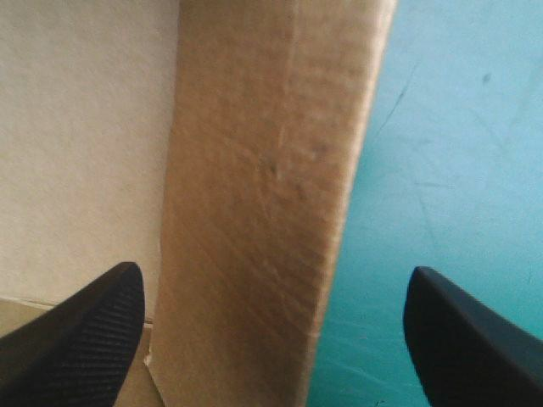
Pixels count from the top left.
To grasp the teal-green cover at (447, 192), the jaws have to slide right.
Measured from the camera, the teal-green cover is 20.2 cm away.
